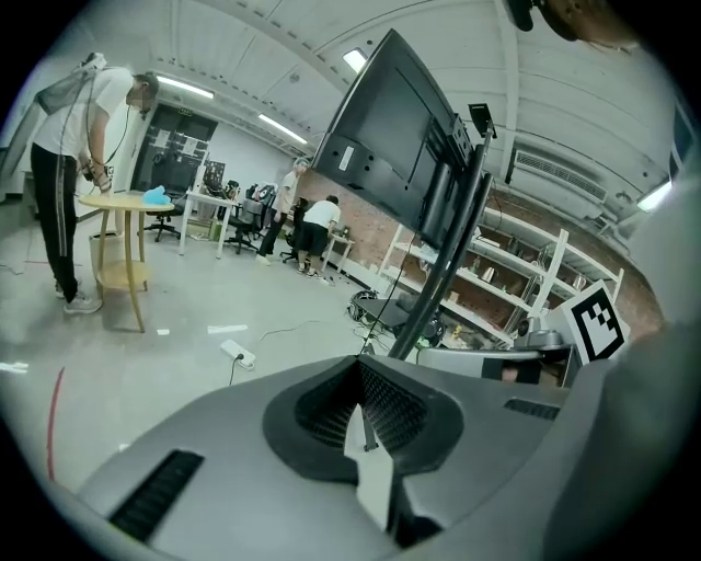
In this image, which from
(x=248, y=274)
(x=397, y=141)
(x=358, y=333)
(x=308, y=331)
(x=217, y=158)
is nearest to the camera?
(x=397, y=141)

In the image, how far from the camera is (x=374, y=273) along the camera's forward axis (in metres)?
3.300

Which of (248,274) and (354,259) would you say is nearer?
(248,274)

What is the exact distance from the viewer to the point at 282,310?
149.9 centimetres

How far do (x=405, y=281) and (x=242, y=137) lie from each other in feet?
17.915

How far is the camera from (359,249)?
11.623 ft

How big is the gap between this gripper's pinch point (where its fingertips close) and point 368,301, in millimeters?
723

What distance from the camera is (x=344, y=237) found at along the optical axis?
3608 mm

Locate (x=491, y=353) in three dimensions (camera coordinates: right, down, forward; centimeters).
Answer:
(10.1, 5.6, 9.3)

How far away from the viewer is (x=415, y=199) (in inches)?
19.44

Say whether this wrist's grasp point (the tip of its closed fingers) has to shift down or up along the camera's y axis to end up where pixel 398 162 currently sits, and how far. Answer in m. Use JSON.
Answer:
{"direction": "up", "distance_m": 0.399}

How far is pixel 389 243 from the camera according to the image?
3.144 m

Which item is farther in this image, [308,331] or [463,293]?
[463,293]

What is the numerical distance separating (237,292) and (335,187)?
375.7 cm

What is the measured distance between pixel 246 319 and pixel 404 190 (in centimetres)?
135.6

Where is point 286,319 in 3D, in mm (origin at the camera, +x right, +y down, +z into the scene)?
(-587, 382, 1404)

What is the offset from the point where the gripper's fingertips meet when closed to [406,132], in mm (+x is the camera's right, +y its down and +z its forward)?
(164, -507, 297)

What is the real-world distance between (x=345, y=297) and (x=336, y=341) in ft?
3.653

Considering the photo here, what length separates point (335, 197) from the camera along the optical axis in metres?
2.726

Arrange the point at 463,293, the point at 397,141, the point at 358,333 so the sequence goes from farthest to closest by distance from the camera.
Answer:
the point at 463,293 → the point at 358,333 → the point at 397,141

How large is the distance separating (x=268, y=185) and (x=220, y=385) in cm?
293.9

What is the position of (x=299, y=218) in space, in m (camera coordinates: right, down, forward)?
(-0.901, -1.004, 2.696)

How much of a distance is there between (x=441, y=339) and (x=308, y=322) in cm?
152.4

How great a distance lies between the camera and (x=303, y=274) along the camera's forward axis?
8.863ft

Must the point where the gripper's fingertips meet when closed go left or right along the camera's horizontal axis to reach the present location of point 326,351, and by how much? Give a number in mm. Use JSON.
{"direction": "left", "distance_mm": 205}

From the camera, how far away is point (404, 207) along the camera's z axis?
0.477 meters

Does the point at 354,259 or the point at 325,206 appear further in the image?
the point at 354,259
